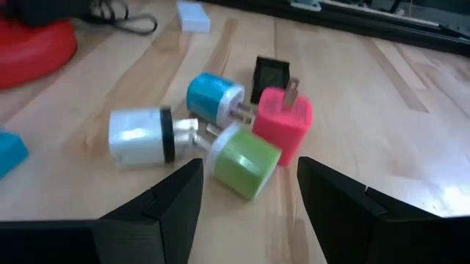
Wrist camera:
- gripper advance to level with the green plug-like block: 2cm
